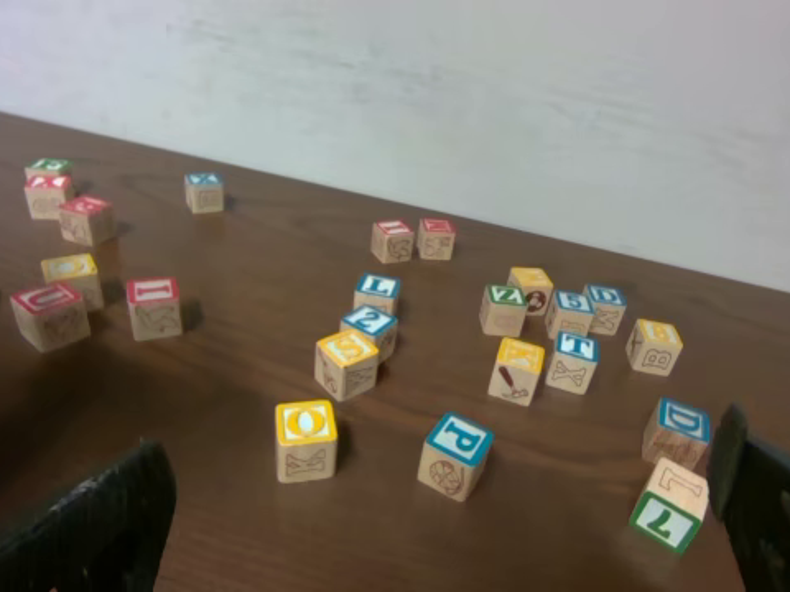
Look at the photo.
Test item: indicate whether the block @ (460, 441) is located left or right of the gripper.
right

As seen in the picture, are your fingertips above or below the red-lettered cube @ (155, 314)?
below

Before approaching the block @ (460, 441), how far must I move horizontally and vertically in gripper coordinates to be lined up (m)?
right: 0.011 m, down: 0.118 m

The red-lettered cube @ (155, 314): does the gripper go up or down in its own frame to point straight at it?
down

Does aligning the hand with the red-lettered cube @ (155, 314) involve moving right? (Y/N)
N

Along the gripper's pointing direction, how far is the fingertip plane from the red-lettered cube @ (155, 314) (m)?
approximately 0.240 m

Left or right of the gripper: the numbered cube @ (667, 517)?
right

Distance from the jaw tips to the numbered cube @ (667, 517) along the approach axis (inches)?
approximately 5.4 in

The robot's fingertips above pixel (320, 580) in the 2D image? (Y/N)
Y

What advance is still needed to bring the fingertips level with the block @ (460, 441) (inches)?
approximately 6.0 in

